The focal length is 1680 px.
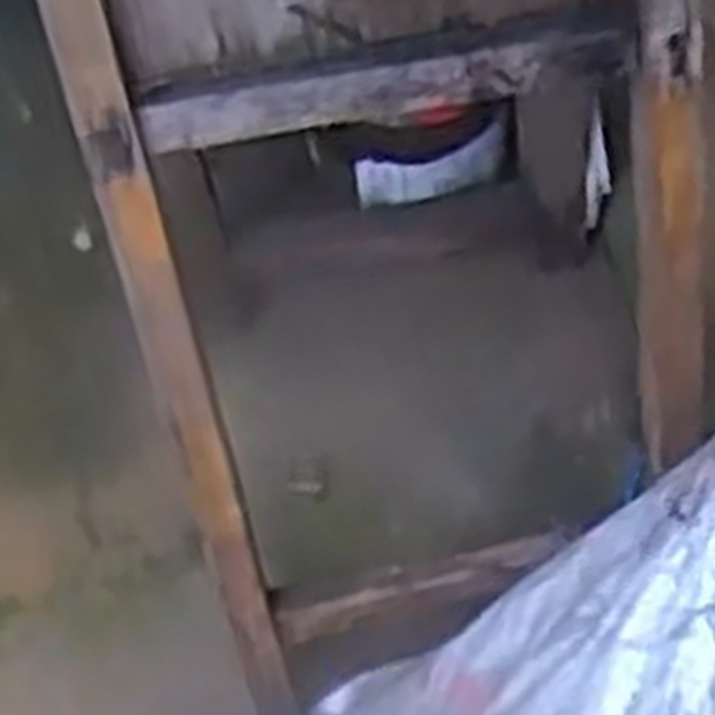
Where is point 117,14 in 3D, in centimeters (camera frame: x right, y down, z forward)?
(-13.3, -19.1, 94.6)

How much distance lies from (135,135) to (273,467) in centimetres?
55.7

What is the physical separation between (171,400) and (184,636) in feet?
1.31

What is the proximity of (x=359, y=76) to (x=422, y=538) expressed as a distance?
1.945 feet

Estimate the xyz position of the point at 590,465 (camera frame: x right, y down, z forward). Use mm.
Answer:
(212, 98, 1515)

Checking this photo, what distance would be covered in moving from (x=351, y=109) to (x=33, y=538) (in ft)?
1.98

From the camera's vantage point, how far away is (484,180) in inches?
56.73

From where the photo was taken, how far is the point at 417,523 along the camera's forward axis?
1.48 meters

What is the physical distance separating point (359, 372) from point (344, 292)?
7.1cm

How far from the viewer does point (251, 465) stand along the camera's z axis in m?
1.45

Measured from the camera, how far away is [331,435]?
146.6cm

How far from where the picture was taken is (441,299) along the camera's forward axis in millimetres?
1466

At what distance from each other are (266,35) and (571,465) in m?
0.65

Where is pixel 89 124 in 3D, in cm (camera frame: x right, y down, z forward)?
(-14.6, -12.8, 93.2)

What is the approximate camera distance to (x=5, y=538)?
1443 millimetres

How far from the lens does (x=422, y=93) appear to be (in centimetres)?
99.1

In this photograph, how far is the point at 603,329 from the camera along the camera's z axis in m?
1.52

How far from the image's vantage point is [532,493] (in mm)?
1496
